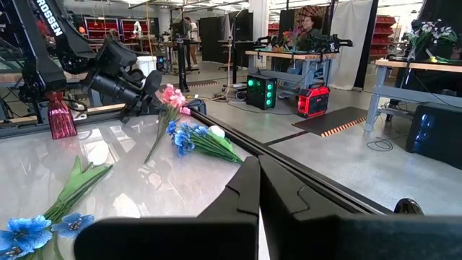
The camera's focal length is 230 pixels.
Suppose the red vase at pixel (x=60, y=119) stays put and the white tulip at pixel (x=214, y=128) is blown away from it. Would the white tulip at pixel (x=214, y=128) drift to the right in the photo?
A: yes
B: no
A: yes
Nudge the red vase at pixel (x=60, y=119) a little leftward in the picture: are the white tulip at pixel (x=214, y=128) and the red vase at pixel (x=60, y=119) then closer together or further apart?
A: closer together
B: further apart
B: further apart
